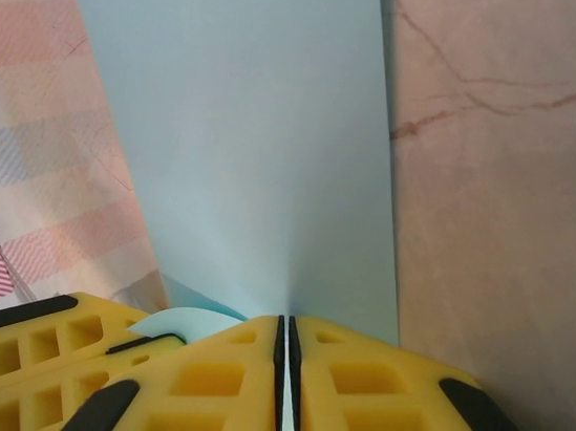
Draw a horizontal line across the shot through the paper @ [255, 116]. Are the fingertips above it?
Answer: No.
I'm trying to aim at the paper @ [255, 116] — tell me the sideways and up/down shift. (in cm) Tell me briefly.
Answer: Approximately 0.7 cm left and 4.8 cm up.
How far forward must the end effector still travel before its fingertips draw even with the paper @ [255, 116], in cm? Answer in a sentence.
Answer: The paper @ [255, 116] is 1.0 cm ahead.
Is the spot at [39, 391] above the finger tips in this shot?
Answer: No.
